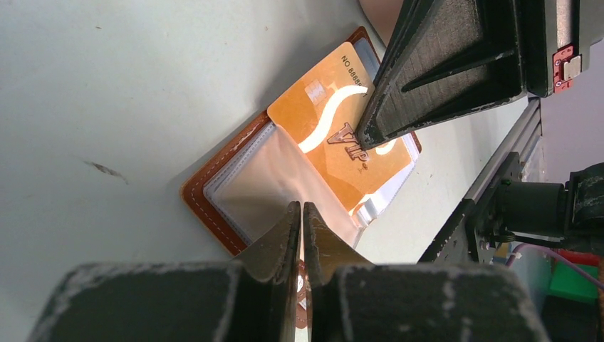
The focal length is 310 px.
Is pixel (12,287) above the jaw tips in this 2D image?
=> No.
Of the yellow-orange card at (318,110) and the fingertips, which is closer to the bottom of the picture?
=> The fingertips are closer to the bottom edge than the yellow-orange card at (318,110).
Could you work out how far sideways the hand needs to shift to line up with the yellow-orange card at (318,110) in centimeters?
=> Something like 0.9 cm to the right.
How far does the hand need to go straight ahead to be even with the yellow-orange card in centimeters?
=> 4.1 cm more.
